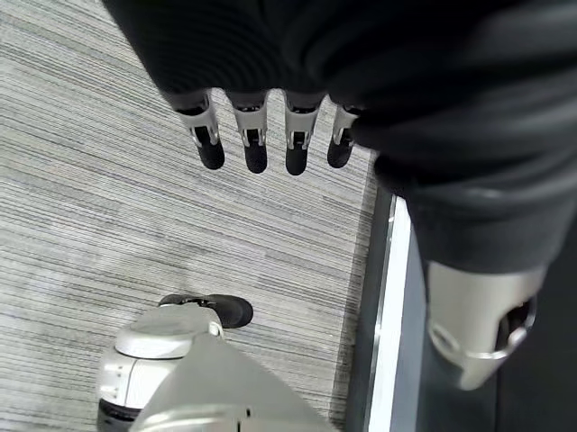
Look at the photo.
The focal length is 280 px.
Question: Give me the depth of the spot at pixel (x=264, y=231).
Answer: 25.5 inches

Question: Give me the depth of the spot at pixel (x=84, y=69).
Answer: 22.1 inches

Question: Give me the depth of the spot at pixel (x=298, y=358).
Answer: 24.5 inches

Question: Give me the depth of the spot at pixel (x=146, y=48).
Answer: 2.6 inches

